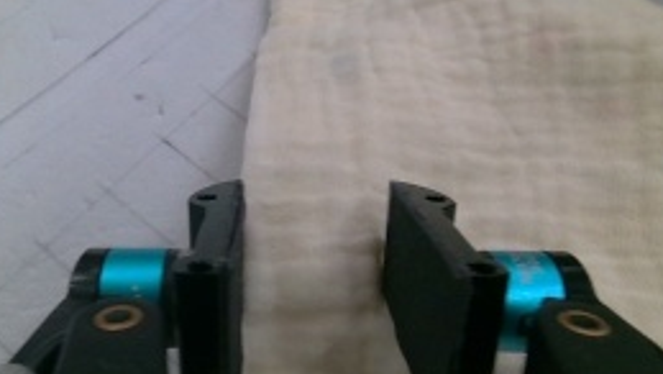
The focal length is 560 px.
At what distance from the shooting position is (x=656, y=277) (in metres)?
0.13

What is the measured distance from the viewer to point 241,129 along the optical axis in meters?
0.14

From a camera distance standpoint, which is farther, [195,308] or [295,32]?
[295,32]

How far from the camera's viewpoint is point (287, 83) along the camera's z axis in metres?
0.14

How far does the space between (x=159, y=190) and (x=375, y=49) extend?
0.07 meters

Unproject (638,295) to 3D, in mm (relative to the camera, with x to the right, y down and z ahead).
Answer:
(67, 24, 130)

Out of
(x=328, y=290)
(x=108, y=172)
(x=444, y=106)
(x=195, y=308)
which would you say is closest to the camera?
(x=195, y=308)

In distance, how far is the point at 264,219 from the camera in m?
0.11

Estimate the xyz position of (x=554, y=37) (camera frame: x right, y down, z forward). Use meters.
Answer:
(0.059, -0.040, 0.158)

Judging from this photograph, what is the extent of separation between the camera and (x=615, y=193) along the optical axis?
0.15 metres

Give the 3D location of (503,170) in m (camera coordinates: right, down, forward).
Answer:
(0.041, -0.004, 0.142)

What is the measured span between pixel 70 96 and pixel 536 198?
119mm

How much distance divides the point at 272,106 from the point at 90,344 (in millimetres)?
85

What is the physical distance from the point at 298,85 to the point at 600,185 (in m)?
0.08

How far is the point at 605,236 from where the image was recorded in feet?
0.46

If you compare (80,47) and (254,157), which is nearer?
(254,157)

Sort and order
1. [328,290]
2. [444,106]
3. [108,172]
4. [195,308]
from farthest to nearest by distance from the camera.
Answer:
[444,106]
[108,172]
[328,290]
[195,308]

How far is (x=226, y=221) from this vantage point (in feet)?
0.27

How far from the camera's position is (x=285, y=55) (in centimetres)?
15.1

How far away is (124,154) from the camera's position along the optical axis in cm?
13.3

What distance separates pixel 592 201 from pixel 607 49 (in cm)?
4.1
